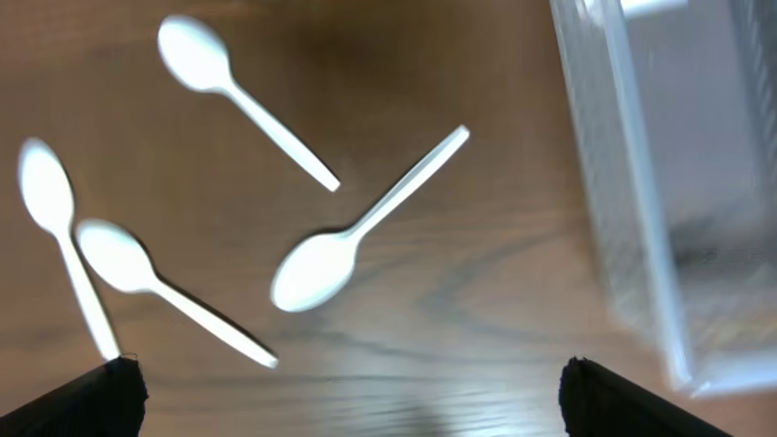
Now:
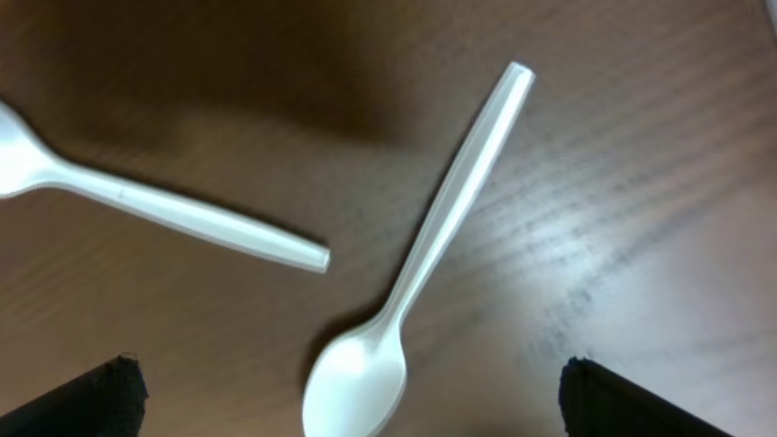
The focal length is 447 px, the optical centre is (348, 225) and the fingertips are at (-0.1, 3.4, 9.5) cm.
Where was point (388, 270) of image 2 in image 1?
[360, 211]
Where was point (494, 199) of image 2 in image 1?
[427, 196]
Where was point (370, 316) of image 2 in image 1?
[341, 233]
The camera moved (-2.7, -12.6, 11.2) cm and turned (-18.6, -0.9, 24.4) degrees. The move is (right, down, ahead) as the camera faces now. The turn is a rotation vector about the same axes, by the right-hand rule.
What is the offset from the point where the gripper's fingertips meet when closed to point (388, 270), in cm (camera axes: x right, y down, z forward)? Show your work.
Match in image 1: (360, 211)
Lens distortion: small
Without the rotation = (360, 211) rotated by (18.6, 0.9, -24.4) degrees = (329, 58)
Disparity in y = 58 - 270 = -212 px
Pixels from centre = 58 - 225 = -167 px
Depth = (focal length * move down - pixels from centre * move ahead) / disparity = (447 * (-12.6) - (-167) * 11.2) / (-212) = (-5632.2 - (-1870.4)) / (-212) = -3761.8 / (-212) = 17.7 cm
Right of the camera = (x - centre x) * depth / focal length = (388 - 348) * 17.7 / 447 = 1.6 cm
Down from the camera = (y - centre y) * depth / focal length = (270 - 225) * 17.7 / 447 = 1.8 cm
From the fingertips = (right, down, depth) - fingertips = (1.6, 1.8, 17.7) - (-0.1, 3.4, 9.5) = (1.7, -1.6, 8.2) cm
Would the fingertips close on that exact spot? no
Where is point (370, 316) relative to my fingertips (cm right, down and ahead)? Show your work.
Match in image 1: (341, 233)
Lens distortion: small
Without the rotation = (341, 233) rotated by (18.6, 0.9, -24.4) degrees = (320, 89)
Disparity in y = 89 - 316 = -227 px
Pixels from centre = 89 - 225 = -136 px
Depth = (focal length * move down - pixels from centre * move ahead) / disparity = (447 * (-12.6) - (-136) * 11.2) / (-227) = (-5632.2 - (-1523.2)) / (-227) = -4109 / (-227) = 18.1 cm
Right of the camera = (x - centre x) * depth / focal length = (370 - 348) * 18.1 / 447 = 0.9 cm
Down from the camera = (y - centre y) * depth / focal length = (316 - 225) * 18.1 / 447 = 3.7 cm
From the fingertips = (right, down, depth) - fingertips = (0.9, 3.7, 18.1) - (-0.1, 3.4, 9.5) = (1.0, 0.3, 8.6) cm
Would the fingertips close on that exact spot? no
